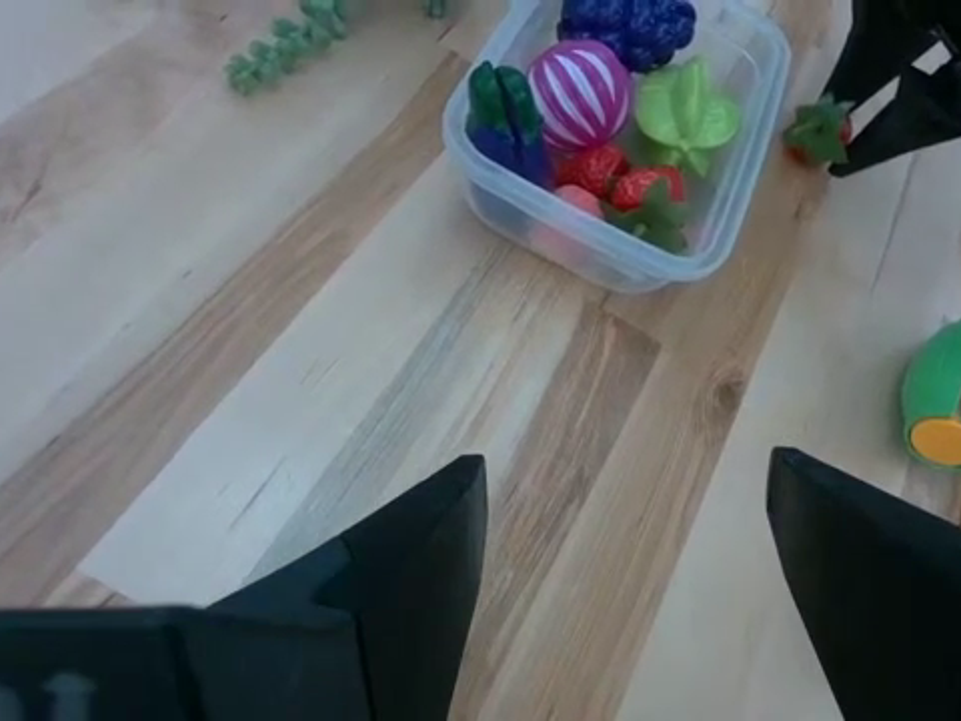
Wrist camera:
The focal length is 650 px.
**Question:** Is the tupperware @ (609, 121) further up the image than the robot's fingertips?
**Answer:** yes

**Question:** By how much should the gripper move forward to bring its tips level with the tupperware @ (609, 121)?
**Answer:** 0.207 metres

